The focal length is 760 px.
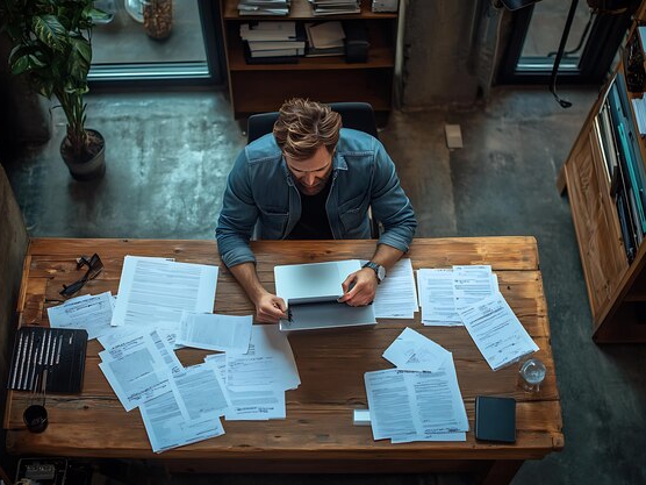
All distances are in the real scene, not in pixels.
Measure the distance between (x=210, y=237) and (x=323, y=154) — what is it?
142cm

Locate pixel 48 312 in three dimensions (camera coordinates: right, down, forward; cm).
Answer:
(-91, 23, 250)

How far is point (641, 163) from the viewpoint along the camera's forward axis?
9.54ft

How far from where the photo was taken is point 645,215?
290 cm

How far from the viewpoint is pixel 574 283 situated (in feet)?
11.8

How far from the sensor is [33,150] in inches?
159

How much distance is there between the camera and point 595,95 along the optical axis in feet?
13.9

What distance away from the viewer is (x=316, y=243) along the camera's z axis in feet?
8.80

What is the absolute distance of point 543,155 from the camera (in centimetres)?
405

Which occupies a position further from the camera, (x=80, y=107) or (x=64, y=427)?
(x=80, y=107)

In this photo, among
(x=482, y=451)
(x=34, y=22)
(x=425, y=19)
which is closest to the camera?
(x=482, y=451)

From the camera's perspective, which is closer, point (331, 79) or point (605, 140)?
point (605, 140)

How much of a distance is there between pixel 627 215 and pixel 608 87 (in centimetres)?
58

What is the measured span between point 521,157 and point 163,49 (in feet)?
6.70

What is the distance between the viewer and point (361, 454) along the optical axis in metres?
2.29

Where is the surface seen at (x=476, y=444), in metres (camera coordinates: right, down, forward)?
(0.46, 0.61, 2.28)

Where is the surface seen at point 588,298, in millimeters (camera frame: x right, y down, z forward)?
(1232, 259, 3551)

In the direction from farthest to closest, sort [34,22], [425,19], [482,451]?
[425,19], [34,22], [482,451]

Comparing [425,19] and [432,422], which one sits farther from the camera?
[425,19]

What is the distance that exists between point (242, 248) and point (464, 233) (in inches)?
59.4

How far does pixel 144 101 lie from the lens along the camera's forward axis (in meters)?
4.26

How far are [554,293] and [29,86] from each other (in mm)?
2705

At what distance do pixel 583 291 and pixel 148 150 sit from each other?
7.60 ft
